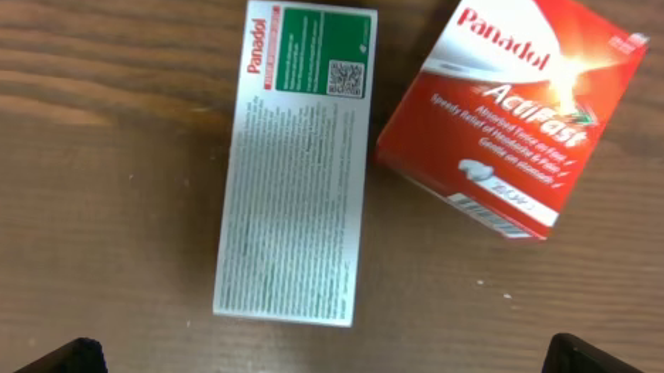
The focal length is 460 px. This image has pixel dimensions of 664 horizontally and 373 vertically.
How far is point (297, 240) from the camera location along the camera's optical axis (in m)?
0.166

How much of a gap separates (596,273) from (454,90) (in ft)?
0.328

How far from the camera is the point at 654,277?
19.6cm

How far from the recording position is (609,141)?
0.667 feet

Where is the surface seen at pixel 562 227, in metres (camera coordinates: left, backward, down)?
(-0.097, -0.197, 0.017)

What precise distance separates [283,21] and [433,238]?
0.346ft

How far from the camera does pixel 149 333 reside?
0.182 m

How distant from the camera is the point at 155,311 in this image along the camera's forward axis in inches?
7.20

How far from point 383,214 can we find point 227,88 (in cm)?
8.6

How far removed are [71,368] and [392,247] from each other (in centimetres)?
13.3

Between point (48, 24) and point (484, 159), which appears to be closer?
point (484, 159)

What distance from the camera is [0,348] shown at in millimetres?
178

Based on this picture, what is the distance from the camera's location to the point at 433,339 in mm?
187

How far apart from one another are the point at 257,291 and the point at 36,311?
97 millimetres

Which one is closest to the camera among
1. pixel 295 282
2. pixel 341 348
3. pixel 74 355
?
pixel 74 355

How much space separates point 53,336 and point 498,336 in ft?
0.595

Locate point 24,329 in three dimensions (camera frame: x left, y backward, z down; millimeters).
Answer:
(125, -179, 58)

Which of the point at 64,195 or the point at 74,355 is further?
the point at 64,195

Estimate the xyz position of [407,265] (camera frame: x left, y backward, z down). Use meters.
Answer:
(-0.031, -0.191, 0.033)

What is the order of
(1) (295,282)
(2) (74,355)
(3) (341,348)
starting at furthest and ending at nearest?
1. (3) (341,348)
2. (1) (295,282)
3. (2) (74,355)

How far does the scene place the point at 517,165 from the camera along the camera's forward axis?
16.9cm

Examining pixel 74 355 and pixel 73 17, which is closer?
pixel 74 355

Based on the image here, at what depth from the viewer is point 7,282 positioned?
7.15 inches
